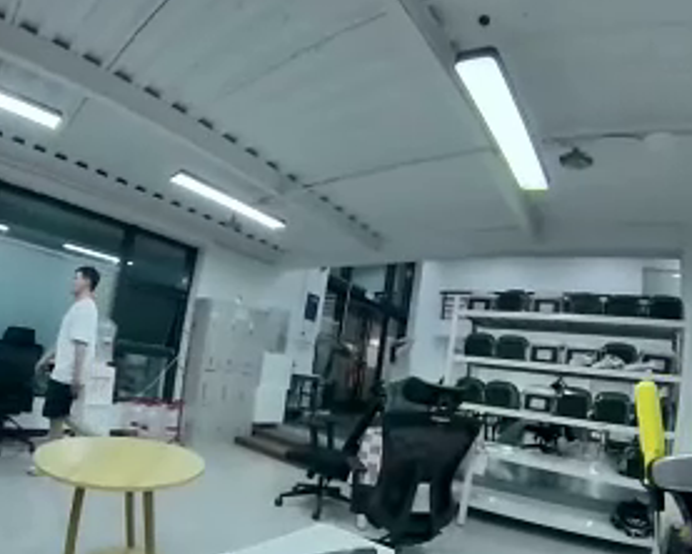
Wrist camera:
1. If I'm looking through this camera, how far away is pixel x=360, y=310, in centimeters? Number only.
566.9
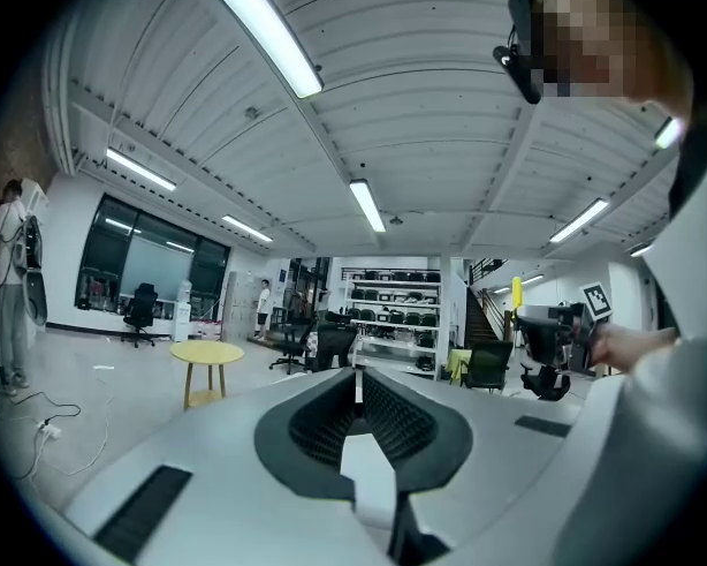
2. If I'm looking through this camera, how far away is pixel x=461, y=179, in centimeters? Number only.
183.3
